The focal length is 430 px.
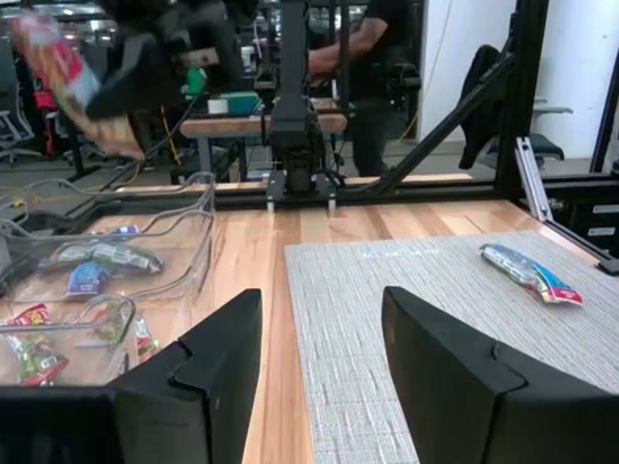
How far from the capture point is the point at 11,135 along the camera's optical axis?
374.5 centimetres

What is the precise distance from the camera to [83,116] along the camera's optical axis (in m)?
0.308

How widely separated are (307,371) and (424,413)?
296mm

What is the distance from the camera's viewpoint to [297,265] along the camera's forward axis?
0.545 m

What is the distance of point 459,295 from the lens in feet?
1.530

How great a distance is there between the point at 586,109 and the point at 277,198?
3246mm

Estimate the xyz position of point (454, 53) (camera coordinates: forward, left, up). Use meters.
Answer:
(3.520, -1.176, 1.459)

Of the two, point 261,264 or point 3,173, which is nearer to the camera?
point 261,264

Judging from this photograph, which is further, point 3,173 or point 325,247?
point 3,173

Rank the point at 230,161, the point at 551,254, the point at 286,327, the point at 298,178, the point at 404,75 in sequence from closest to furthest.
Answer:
1. the point at 286,327
2. the point at 551,254
3. the point at 298,178
4. the point at 404,75
5. the point at 230,161

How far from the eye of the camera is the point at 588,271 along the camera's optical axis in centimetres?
50.9

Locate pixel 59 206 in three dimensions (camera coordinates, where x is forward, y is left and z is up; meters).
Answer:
(0.683, 0.417, 0.043)

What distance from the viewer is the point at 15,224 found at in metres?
0.590

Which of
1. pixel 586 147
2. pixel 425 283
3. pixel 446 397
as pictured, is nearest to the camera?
pixel 446 397

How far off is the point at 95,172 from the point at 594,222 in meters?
3.861

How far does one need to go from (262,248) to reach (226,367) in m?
0.535

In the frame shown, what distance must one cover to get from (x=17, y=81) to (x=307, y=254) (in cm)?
421.9

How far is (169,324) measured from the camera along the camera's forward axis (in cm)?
43.0

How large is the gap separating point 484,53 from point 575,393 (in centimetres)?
297.1

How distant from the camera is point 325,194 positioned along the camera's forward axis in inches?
29.49

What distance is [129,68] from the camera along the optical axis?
322mm

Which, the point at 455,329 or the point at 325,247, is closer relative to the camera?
the point at 455,329

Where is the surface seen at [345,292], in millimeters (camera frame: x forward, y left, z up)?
(479, -40, -68)
